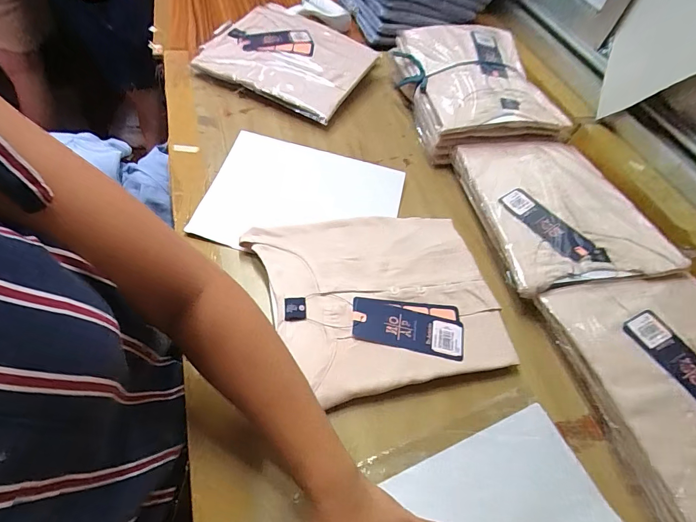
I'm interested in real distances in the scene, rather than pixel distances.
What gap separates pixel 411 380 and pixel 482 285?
0.156m

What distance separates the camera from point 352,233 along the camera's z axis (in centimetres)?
46.3

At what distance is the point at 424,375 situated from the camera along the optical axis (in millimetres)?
377

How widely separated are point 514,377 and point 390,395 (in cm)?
14.1

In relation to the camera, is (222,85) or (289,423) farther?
(222,85)

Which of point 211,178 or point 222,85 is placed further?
point 222,85

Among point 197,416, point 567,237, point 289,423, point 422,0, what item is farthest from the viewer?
point 422,0

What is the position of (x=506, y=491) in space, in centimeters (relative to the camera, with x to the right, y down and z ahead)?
(14.5, 21.1, 34.7)

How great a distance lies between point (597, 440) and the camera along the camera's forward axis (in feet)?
1.285

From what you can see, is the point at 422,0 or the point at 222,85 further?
the point at 422,0

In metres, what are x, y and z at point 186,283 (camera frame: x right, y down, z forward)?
(-0.110, 0.016, 0.254)

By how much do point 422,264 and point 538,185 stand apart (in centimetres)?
22.0

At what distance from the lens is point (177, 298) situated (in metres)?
0.252

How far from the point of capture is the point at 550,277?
0.452 m

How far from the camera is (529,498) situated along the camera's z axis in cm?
34.7

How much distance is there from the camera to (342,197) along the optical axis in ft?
2.062

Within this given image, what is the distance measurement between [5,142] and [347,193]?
482mm

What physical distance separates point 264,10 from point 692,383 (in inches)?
33.23

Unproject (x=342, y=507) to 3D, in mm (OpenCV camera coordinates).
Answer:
(-4, 189, 285)

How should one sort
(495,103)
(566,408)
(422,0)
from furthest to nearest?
(422,0), (495,103), (566,408)

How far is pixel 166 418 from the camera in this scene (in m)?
0.333

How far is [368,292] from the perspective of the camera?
1.368ft

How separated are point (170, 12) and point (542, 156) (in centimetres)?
84.1
